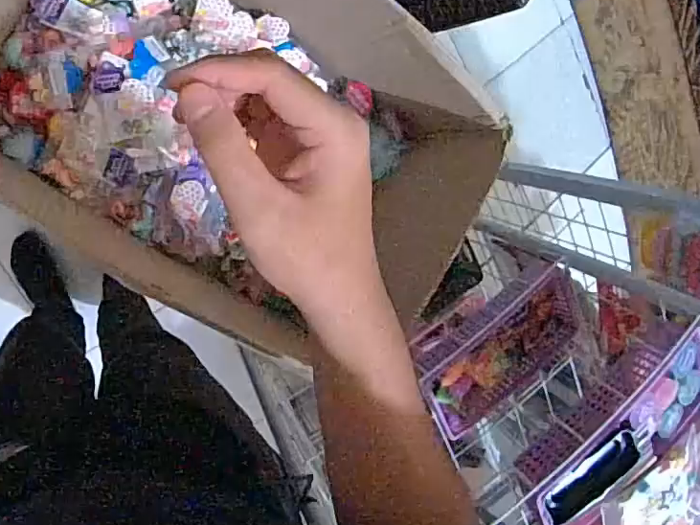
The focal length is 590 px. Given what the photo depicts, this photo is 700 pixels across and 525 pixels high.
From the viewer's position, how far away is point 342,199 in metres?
0.26

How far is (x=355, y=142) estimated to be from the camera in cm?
25.3

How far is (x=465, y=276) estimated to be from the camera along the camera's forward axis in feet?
3.28

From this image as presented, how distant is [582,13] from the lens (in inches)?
60.01

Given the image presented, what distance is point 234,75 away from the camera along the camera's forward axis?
241 mm

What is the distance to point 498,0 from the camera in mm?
532
